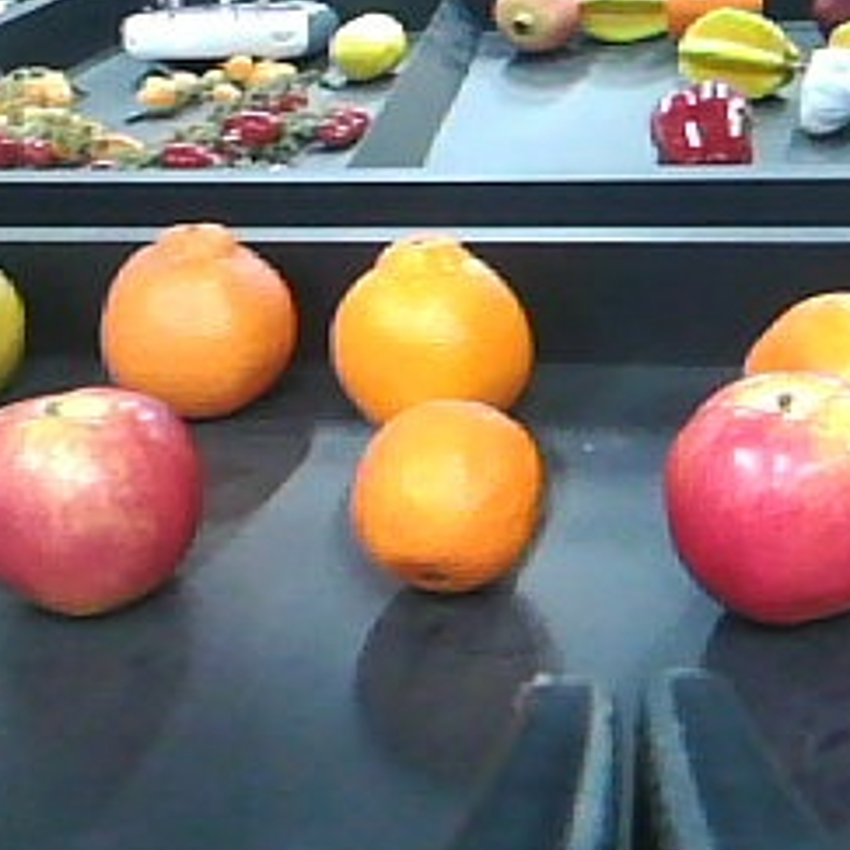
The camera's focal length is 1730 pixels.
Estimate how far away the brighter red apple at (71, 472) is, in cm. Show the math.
True size ≈ 8.9 cm
Endpoints: (53, 396), (106, 610)
Apparent size = sqrt((106 - 53)^2 + (610 - 396)^2) = 220 px
Distance from the camera = focal length * true size / apparent size = 1730 * 8.9 / 220 = 70.0 cm
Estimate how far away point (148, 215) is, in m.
1.045
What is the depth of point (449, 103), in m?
1.449
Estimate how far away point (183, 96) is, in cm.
148.8
